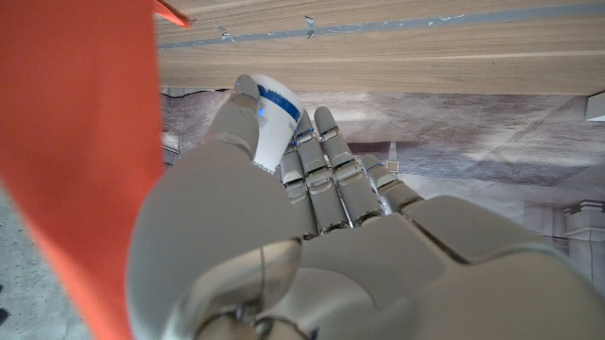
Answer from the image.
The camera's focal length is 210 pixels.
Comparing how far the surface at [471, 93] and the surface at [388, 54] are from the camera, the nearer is the surface at [388, 54].
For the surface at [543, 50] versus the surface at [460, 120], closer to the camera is the surface at [543, 50].
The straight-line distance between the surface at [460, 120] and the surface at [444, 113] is 36 mm.
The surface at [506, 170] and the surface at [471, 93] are 174 mm apart.
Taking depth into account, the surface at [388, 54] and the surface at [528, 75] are 257 mm apart.
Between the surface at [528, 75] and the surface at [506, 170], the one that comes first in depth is the surface at [528, 75].
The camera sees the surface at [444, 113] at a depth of 503 mm.
